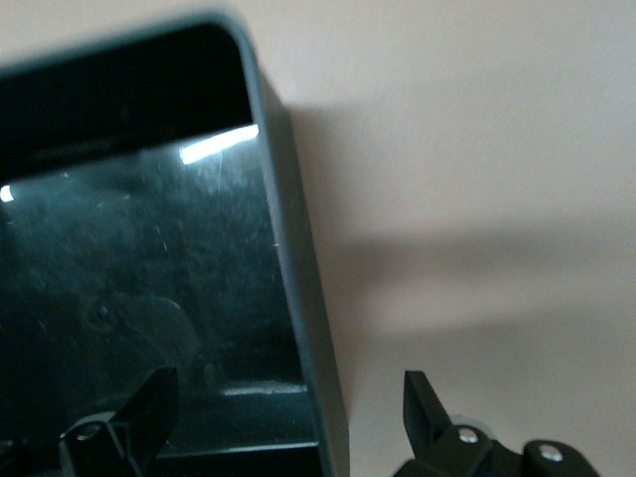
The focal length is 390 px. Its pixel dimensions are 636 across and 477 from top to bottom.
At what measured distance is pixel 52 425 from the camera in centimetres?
28.6

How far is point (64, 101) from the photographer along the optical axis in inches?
6.98

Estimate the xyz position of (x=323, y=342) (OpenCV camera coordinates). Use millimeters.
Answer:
(1, 52, 194)

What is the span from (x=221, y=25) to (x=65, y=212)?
20.1cm

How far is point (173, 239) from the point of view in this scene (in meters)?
0.25

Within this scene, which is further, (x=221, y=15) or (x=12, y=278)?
(x=12, y=278)

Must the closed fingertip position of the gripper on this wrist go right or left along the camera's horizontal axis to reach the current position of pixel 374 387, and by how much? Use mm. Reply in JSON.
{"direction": "right", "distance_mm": 44}

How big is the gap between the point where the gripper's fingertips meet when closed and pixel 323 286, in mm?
84

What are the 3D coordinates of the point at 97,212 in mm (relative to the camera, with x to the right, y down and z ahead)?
(-151, -19, 258)

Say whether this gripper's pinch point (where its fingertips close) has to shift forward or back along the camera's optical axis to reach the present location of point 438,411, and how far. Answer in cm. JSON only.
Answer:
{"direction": "back", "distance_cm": 4.7}

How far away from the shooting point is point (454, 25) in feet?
0.68

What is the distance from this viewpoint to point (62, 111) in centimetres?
19.0

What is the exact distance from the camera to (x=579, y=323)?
0.22m

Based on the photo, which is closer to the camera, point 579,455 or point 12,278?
point 579,455

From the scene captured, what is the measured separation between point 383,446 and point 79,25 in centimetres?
33.5

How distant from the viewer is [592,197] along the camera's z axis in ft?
0.68

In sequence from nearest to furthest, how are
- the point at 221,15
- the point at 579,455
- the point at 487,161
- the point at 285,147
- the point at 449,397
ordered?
1. the point at 579,455
2. the point at 221,15
3. the point at 285,147
4. the point at 487,161
5. the point at 449,397

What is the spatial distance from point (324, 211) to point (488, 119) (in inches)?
4.14

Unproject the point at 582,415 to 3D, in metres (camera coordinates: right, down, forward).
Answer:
(0.153, 0.102, 0.222)

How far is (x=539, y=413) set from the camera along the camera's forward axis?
0.23 meters

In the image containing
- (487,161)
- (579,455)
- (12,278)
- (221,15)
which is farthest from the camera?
(12,278)

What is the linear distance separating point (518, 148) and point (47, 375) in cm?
35.3

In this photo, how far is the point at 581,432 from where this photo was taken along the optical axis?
8.77 inches

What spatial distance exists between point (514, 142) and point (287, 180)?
132 mm

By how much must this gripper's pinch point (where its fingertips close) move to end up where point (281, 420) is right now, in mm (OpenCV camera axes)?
(-15, 63, 95)

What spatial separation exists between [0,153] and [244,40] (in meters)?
0.22

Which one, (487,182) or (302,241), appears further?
(487,182)
